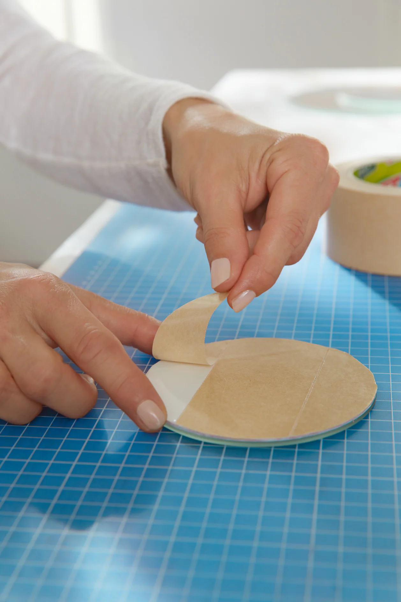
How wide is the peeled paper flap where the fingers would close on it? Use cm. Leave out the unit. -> 3.9
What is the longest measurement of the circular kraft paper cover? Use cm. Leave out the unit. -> 9.6
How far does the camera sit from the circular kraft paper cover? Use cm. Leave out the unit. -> 41.8
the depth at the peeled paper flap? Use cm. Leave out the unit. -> 43.7
